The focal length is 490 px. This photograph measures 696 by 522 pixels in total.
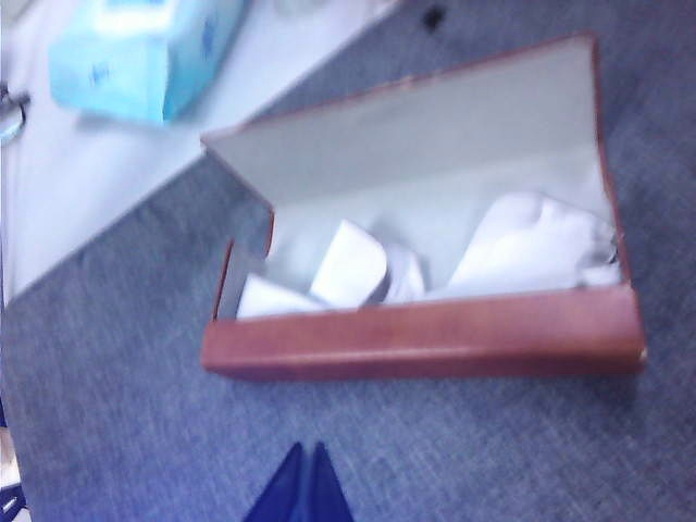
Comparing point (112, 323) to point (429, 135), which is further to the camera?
point (112, 323)

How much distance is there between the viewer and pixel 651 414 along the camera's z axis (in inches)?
6.57

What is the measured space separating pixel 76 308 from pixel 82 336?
19 mm

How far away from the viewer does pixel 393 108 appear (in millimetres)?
188

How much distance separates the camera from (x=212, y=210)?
10.97 inches

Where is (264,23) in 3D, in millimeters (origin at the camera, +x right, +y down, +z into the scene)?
(-63, -167, 352)

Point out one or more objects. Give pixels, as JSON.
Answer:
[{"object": "glasses case", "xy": [419, 340]}]

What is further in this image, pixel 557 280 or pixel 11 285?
pixel 11 285

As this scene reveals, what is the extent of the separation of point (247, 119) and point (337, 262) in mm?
158

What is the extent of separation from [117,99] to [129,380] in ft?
0.63

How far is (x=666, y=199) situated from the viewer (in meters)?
0.19

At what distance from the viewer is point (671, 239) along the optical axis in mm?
182

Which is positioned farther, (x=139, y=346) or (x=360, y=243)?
(x=139, y=346)

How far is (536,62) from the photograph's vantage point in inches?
6.37

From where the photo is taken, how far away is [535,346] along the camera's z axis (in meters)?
0.15

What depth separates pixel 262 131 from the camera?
8.11 inches

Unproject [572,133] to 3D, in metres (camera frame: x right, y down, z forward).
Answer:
(0.085, -0.049, 0.194)
